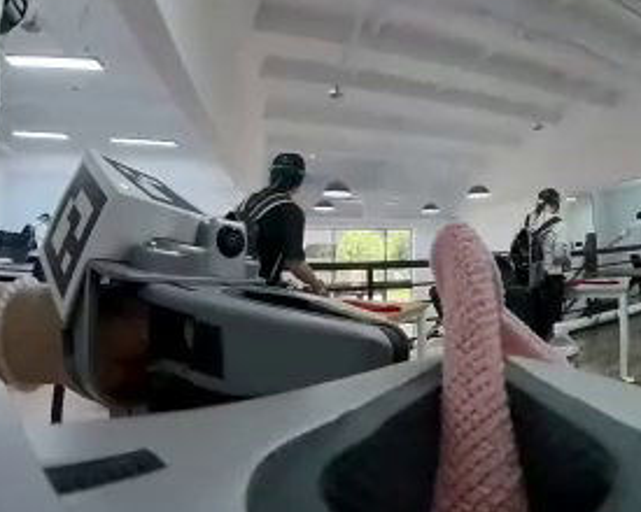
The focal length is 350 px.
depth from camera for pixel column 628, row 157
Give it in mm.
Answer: Estimated at 3782 mm.
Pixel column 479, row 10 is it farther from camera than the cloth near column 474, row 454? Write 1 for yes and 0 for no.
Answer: 1
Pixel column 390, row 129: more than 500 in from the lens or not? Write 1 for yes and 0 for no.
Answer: 0
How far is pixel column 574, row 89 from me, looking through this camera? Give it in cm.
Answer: About 381.5 cm from the camera.
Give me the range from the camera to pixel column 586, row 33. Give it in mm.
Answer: It's roughly 2502 mm from the lens.
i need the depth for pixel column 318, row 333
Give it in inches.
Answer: Somewhere near 4.5 in.
